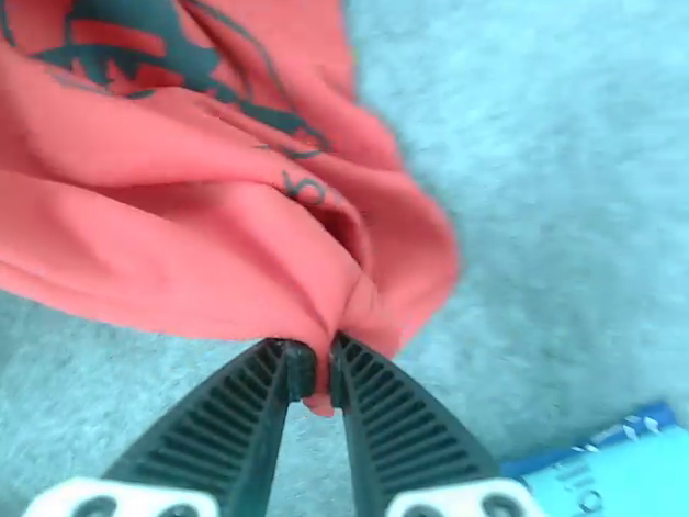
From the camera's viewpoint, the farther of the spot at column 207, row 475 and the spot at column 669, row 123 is the spot at column 669, row 123.
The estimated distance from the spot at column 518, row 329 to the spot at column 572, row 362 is 4.1cm.
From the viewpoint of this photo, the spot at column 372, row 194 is 22.5cm away.
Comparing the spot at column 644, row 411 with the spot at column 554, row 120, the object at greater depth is the spot at column 644, row 411.
